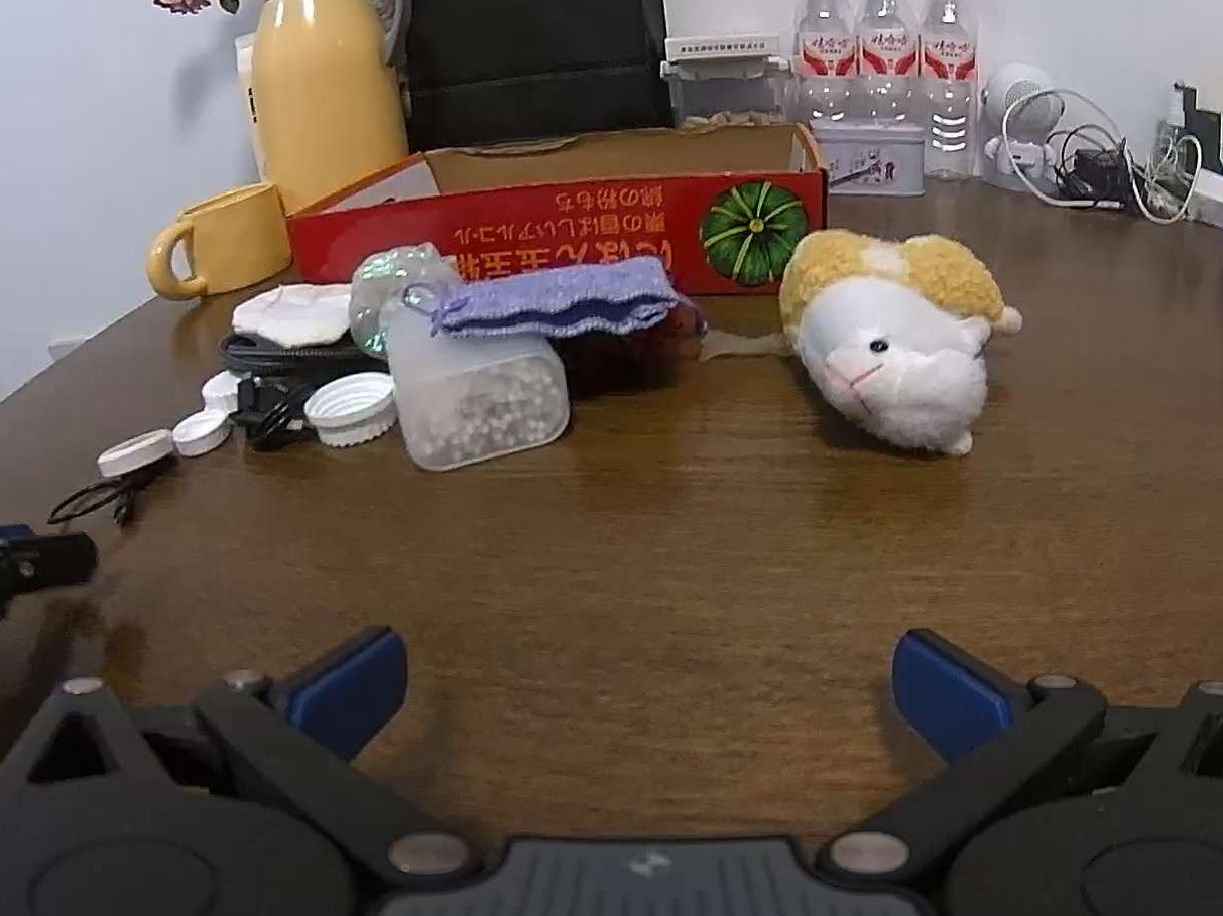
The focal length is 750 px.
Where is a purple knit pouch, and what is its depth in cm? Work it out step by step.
Location: (631, 294)
Opposite edges: (432, 321), (674, 290)
Apparent size = sqrt((674 - 432)^2 + (321 - 290)^2) = 244 px
Actual size ≈ 9.4 cm
Distance from the camera = focal length * actual size / apparent size = 750 * 9.4 / 244 = 28.9 cm
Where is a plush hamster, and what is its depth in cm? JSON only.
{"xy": [889, 326], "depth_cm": 24.7}
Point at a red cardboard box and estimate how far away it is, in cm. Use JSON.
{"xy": [721, 200], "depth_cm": 38.1}
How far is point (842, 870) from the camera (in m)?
0.06
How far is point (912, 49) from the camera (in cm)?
62.5
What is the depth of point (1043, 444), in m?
0.26
